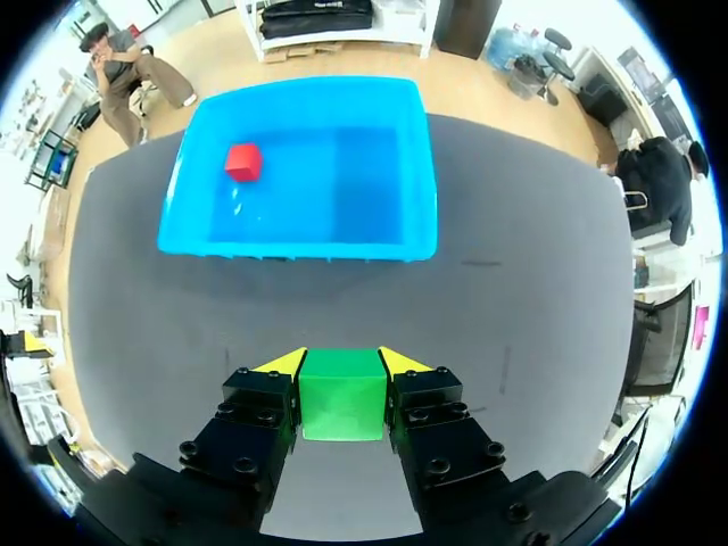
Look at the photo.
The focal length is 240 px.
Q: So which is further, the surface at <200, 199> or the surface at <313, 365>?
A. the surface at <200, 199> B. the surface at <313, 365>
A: A. the surface at <200, 199>
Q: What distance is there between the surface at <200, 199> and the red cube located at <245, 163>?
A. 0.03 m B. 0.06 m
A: B. 0.06 m
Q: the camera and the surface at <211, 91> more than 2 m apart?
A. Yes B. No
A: B. No
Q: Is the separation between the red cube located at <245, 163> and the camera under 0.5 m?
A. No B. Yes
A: B. Yes
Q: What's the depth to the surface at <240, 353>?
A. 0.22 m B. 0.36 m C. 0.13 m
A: A. 0.22 m
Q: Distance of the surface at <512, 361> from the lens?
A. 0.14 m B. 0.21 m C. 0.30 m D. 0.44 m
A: B. 0.21 m
